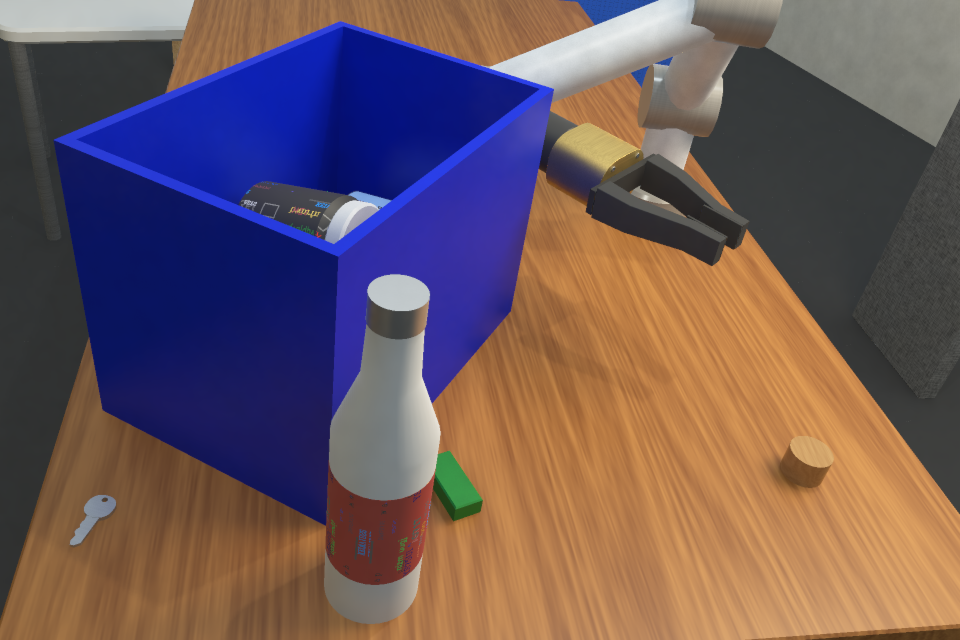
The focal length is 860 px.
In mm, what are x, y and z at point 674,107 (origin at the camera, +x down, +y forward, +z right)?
(-222, 894, 203)

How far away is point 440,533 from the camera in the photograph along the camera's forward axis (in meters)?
0.59

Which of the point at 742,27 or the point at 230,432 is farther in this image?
the point at 742,27

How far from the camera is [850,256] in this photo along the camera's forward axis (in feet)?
7.40

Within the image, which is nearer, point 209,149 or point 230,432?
point 230,432

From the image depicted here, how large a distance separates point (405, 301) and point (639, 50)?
46.8 centimetres

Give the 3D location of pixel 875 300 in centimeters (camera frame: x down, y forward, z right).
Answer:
(-4.4, 193.8, 89.6)

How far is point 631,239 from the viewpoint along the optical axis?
94.1 cm

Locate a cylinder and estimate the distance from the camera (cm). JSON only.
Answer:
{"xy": [806, 461], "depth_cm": 66.1}

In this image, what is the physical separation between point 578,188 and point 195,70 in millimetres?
660

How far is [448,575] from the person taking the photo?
1.844 ft

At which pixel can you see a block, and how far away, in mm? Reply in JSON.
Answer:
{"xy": [455, 488], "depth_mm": 603}

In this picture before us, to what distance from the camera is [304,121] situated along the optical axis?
28.38 inches

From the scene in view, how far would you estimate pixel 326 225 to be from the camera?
2.000 ft

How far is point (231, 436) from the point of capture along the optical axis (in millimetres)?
577

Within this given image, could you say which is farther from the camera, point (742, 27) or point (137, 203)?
point (742, 27)

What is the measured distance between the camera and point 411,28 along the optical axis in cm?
138.0

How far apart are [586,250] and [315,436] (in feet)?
1.50

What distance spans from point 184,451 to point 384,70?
0.35m
